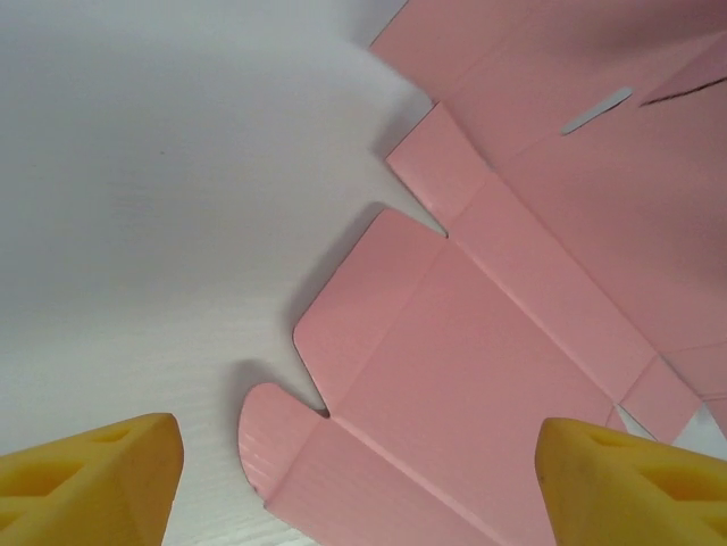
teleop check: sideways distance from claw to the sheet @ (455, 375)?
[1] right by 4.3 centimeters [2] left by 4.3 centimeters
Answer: [1] right by 4.3 centimeters
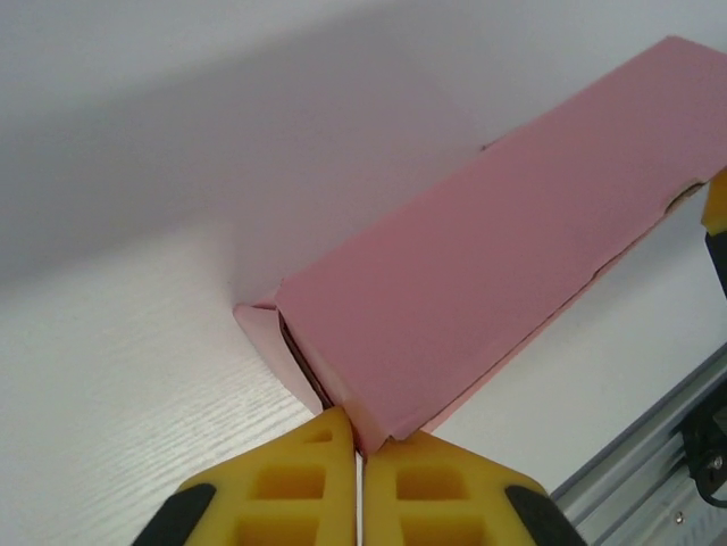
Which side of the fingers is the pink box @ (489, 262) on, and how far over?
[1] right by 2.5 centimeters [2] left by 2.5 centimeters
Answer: [1] right by 2.5 centimeters
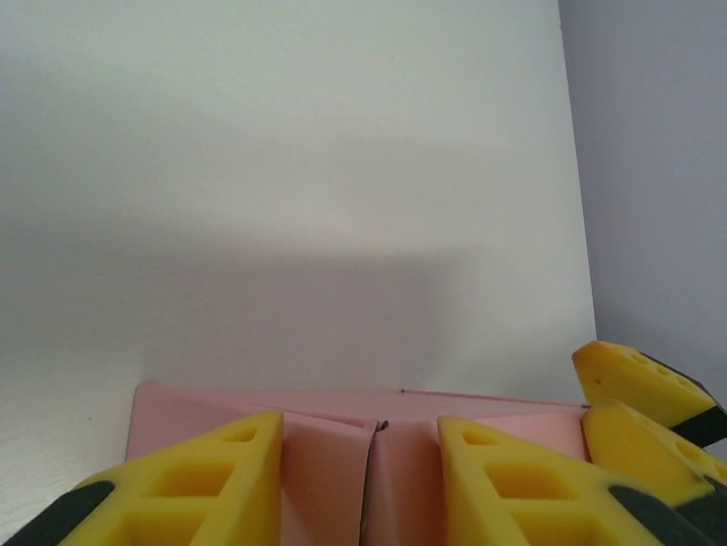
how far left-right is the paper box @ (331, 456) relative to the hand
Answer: left by 0.7 centimeters
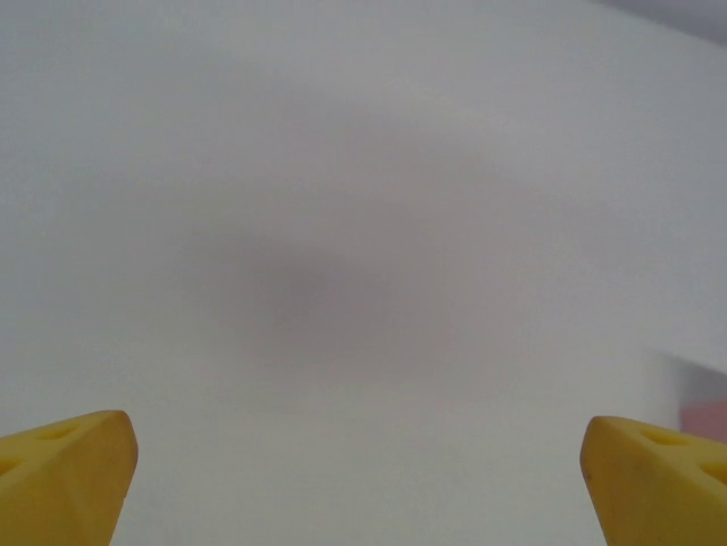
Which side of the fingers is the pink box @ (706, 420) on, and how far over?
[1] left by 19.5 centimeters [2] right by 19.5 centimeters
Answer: [2] right by 19.5 centimeters
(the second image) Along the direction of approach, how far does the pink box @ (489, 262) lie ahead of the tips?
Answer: 1.6 centimeters
